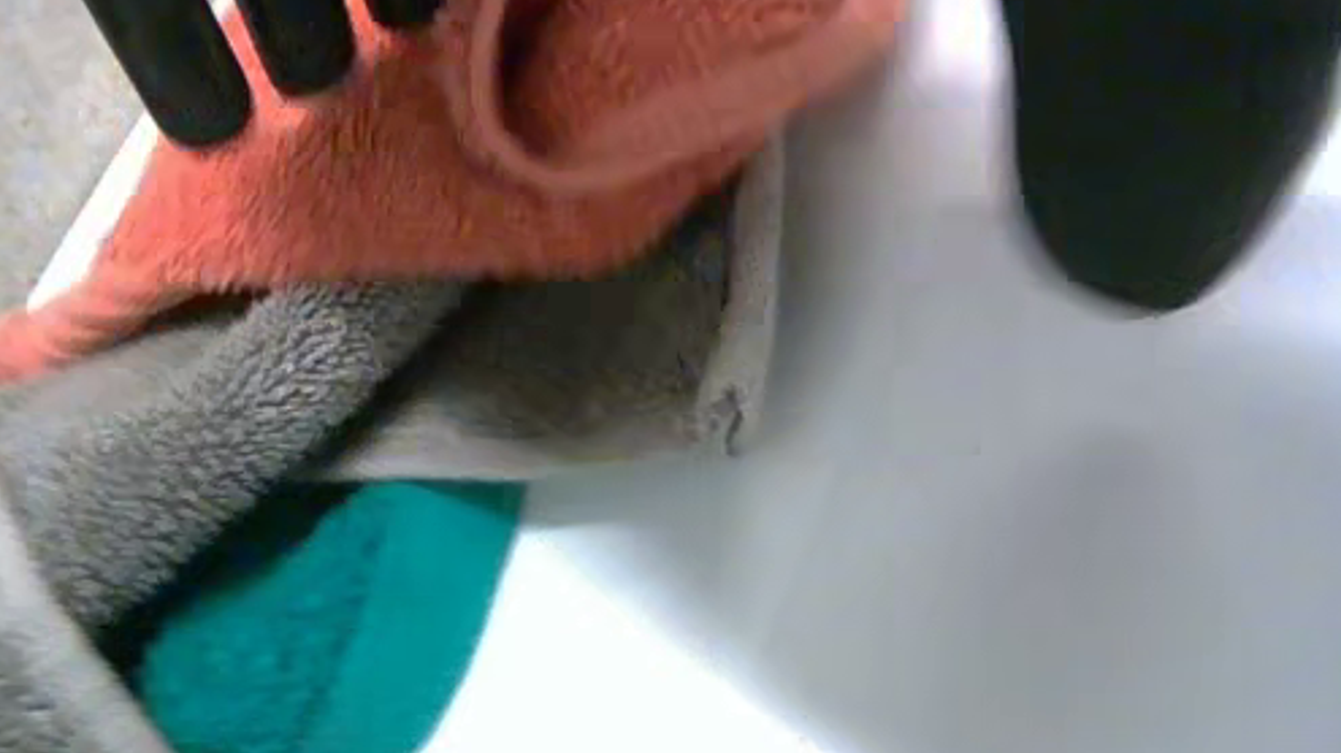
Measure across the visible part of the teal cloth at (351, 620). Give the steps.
True size ~ 4.3 cm
Opposite edges: (257, 510), (437, 720)
Size in the image = sqrt((437 - 257)**2 + (720 - 510)**2) = 277 px
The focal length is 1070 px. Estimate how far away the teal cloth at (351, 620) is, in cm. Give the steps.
Distance from the camera = focal length * true size / size in the image = 1070 * 4.3 / 277 = 16.6 cm
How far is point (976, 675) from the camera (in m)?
0.110
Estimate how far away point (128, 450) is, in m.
0.164
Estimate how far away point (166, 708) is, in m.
0.147
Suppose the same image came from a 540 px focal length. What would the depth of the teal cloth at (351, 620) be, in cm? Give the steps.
Distance from the camera = focal length * true size / size in the image = 540 * 4.3 / 277 = 8.4 cm
